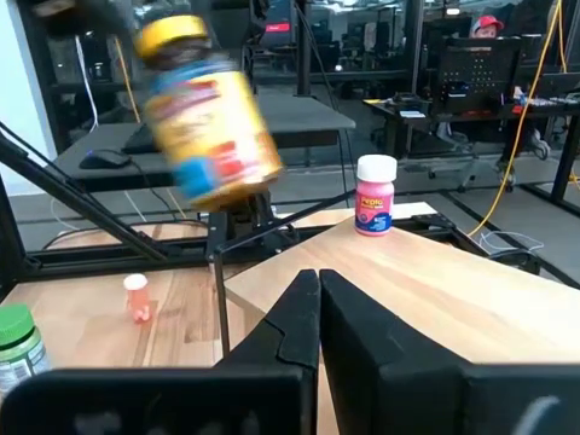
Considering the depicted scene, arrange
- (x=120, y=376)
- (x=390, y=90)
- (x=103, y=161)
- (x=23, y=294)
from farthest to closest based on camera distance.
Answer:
(x=390, y=90), (x=103, y=161), (x=23, y=294), (x=120, y=376)

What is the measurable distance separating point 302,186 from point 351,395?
3.24m

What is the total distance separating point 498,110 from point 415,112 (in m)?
0.45

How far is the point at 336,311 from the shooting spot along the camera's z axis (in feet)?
0.27

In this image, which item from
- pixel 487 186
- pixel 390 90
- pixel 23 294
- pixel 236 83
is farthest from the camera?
pixel 390 90

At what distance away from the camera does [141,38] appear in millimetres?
257

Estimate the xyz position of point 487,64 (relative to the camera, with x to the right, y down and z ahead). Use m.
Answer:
(1.091, -0.844, 2.174)

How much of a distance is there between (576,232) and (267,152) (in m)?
2.87

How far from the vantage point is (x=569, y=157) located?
111.38 inches

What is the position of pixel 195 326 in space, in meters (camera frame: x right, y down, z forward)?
(-0.123, 0.143, 0.511)

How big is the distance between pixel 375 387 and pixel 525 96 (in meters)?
2.72

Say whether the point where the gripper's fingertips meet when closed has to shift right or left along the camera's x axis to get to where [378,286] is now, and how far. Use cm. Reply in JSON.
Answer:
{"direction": "right", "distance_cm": 6.4}

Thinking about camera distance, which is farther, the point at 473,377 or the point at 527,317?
the point at 527,317

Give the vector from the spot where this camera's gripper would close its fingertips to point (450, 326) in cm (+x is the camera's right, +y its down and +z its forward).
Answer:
(10.4, 5.9, 17.1)

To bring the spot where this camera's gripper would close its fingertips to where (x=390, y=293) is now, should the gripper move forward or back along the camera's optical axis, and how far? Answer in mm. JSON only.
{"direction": "forward", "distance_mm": 210}

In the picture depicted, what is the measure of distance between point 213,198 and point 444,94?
7.374 ft

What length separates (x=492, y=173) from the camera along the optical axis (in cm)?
337.9

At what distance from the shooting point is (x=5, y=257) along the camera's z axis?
1.922 feet

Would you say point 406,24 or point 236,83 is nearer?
point 236,83

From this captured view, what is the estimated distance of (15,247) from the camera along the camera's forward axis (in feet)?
1.93

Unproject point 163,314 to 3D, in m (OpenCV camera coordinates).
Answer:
(-0.173, 0.133, 0.537)

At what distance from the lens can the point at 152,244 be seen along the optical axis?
2.125 feet

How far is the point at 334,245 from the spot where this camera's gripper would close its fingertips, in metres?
0.28

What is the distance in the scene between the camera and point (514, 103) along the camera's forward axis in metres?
2.25

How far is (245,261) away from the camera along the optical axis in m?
0.64

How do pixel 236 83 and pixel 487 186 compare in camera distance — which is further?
pixel 487 186

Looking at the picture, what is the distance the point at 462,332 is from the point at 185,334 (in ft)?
1.13
